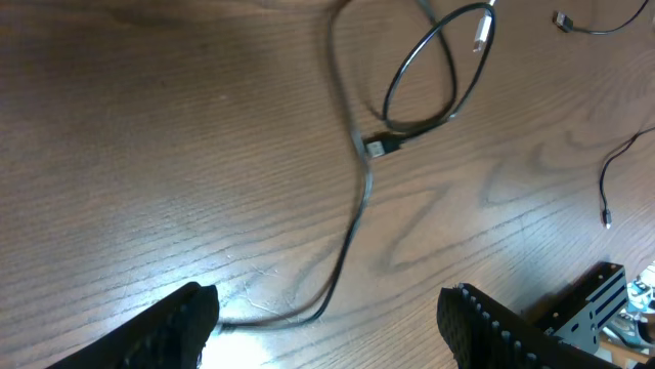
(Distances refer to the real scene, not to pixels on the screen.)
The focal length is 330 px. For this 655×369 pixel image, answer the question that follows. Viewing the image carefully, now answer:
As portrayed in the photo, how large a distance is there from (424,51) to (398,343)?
0.905ft

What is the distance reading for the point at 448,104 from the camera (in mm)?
329

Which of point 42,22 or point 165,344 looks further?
point 42,22

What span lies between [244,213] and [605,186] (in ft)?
1.676

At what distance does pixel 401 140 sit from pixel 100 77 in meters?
0.231

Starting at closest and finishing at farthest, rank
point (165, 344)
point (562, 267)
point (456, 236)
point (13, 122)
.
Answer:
1. point (165, 344)
2. point (13, 122)
3. point (456, 236)
4. point (562, 267)

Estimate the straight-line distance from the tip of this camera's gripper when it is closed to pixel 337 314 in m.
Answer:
0.200

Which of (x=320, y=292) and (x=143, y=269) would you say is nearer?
(x=143, y=269)

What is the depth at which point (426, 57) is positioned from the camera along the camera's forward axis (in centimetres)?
31.4

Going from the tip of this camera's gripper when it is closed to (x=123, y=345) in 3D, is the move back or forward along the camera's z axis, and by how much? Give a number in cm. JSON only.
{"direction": "back", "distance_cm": 3.5}

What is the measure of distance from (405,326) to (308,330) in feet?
0.335

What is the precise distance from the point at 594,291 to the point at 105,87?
56.6cm

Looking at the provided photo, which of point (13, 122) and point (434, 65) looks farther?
point (434, 65)

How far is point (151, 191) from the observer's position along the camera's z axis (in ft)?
0.702

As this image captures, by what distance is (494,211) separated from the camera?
0.366m

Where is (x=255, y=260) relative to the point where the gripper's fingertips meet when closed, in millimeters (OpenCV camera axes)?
(-54, 23, 152)

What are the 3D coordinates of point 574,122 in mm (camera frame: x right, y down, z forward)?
(320, -82, 431)

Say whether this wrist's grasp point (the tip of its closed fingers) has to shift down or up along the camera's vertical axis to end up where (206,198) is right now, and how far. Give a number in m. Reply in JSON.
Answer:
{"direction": "up", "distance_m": 0.024}

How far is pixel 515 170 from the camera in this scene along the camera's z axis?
37.9cm

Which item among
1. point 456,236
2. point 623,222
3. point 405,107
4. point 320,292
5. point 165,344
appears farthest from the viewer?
point 623,222

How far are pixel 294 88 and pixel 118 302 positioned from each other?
0.188m

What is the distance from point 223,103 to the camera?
0.232m

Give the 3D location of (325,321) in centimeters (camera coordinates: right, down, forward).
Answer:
(-0.3, 11.3, 27.6)

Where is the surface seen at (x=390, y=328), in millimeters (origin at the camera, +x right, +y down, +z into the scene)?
(56, 133, 307)

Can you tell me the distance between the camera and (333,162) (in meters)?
0.273

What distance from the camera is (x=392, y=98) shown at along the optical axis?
0.298 meters

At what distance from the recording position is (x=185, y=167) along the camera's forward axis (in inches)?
8.77
